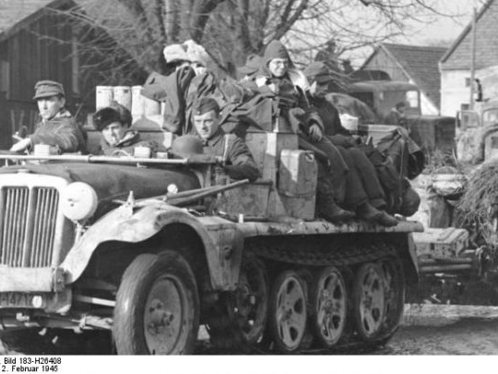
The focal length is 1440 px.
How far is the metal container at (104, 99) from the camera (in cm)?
1162.5
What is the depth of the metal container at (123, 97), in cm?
1171.9
